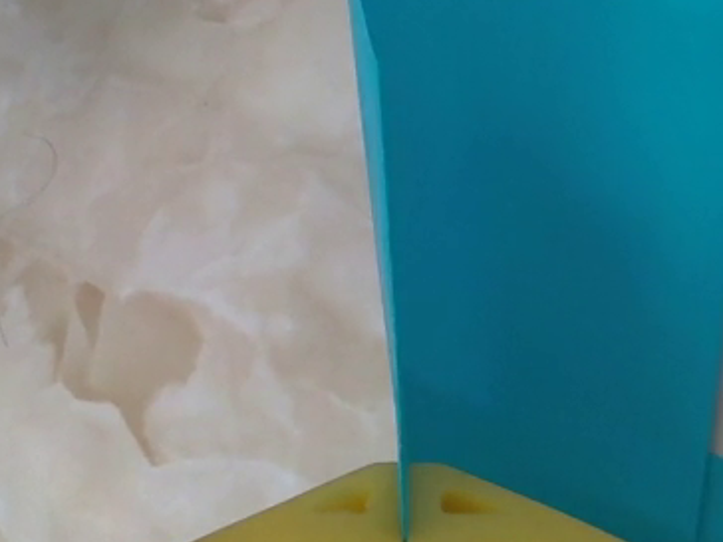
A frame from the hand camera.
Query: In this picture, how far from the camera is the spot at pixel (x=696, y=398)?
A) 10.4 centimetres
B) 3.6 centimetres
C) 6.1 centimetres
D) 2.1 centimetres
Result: A
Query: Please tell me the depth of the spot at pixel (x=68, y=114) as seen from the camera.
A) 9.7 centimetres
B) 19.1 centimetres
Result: B
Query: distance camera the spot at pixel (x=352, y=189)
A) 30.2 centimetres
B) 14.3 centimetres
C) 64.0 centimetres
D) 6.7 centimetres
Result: B
